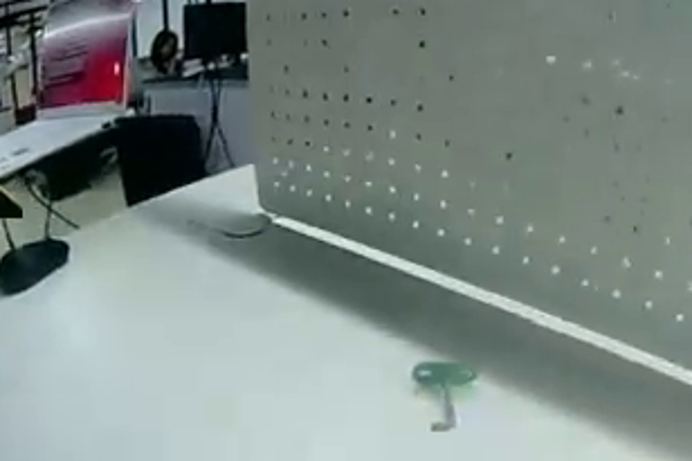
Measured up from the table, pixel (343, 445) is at 0.0 in.
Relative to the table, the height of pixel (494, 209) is 3.3 in.
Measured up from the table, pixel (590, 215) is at 3.9 in.
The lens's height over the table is 8.4 in.
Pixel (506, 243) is 2.3 in above the table.
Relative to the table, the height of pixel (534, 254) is 2.2 in.
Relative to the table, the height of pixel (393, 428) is 0.0 in.
